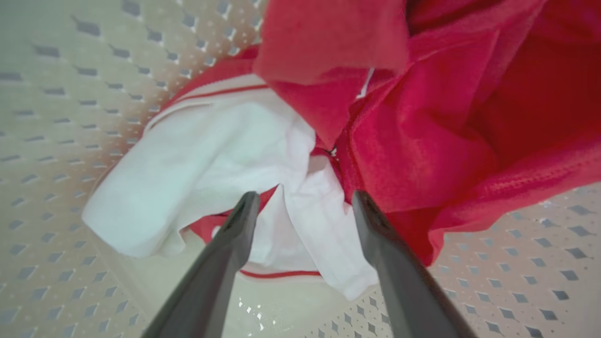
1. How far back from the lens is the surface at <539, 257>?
12.4 cm
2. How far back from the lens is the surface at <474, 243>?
15.7 cm
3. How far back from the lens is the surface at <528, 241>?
12.9 cm
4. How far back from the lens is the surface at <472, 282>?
15.0 cm
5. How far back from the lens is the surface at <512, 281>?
13.3 cm
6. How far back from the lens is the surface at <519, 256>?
13.3 cm
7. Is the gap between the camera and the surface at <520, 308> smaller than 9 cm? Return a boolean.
false
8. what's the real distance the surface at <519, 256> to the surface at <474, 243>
2.6 cm
